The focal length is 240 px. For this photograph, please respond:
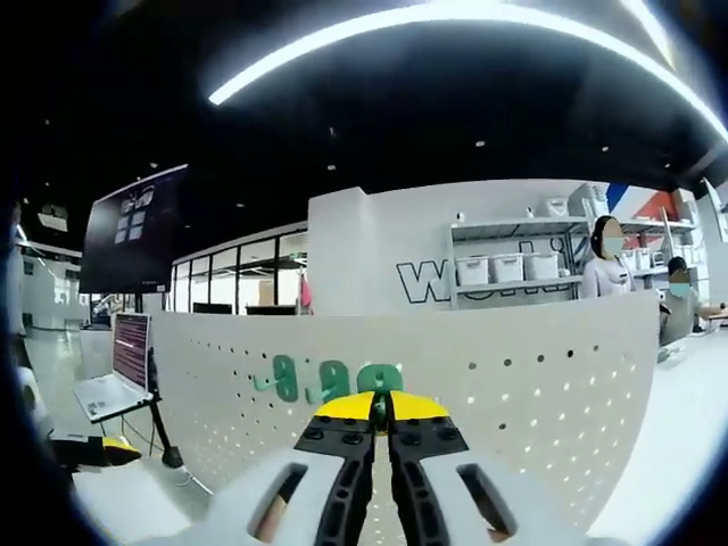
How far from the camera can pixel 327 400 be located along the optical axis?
0.179 m

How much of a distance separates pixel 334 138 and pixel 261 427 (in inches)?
99.01

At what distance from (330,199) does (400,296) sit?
4.902ft

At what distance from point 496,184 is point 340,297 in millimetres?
2262

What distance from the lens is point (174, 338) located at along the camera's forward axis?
0.265 meters

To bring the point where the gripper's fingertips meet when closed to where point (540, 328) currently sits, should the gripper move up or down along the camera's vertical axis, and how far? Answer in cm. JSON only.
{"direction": "up", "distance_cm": 2.2}

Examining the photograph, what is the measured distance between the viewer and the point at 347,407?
0.088 meters

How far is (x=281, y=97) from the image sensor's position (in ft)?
5.008

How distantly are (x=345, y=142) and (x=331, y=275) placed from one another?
149.6cm

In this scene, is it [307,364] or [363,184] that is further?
[363,184]

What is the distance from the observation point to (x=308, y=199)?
3130mm

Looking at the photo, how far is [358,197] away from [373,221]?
1.136 feet

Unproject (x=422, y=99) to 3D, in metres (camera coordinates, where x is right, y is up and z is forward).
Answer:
(0.404, 1.572, 1.641)

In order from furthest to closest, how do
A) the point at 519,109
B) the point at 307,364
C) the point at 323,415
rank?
the point at 519,109
the point at 307,364
the point at 323,415

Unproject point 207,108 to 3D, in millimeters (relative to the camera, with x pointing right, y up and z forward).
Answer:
(-1540, 1564, 1358)

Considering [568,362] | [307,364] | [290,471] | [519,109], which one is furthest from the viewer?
[519,109]

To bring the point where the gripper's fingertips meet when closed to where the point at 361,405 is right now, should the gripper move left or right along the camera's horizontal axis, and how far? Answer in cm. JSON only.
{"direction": "left", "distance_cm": 1.8}

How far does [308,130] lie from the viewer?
197.8 cm

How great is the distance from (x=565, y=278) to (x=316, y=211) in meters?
2.930

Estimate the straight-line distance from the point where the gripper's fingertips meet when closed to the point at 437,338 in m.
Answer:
0.046

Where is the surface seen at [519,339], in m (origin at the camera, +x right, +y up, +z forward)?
(0.098, -0.041, 0.141)

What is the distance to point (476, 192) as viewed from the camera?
2508mm

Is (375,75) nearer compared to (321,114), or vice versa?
(375,75)

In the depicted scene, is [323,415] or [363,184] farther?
[363,184]

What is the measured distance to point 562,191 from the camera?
2144 millimetres

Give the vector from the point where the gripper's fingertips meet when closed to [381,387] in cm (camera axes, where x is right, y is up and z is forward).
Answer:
(-0.8, -0.2, -0.9)

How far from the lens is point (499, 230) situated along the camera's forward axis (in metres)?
2.138
